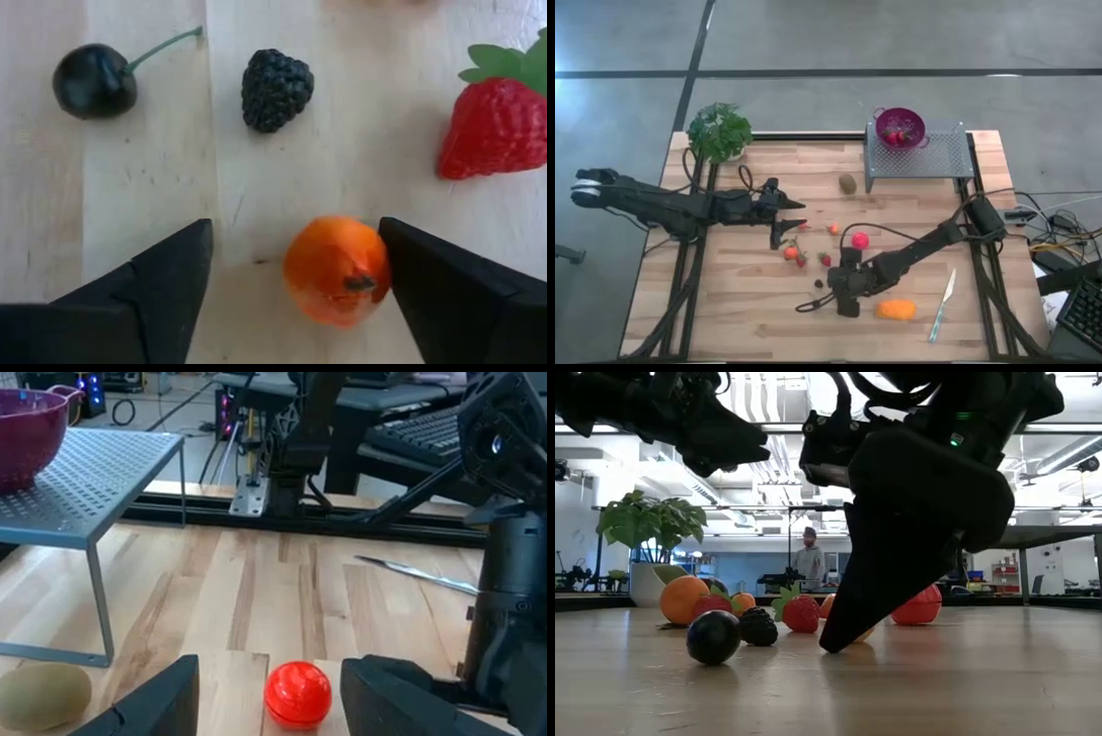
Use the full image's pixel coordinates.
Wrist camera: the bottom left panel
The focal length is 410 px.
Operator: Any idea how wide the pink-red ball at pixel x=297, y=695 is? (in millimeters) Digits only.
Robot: 52
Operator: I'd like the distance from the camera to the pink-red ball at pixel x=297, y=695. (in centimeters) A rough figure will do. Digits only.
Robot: 31
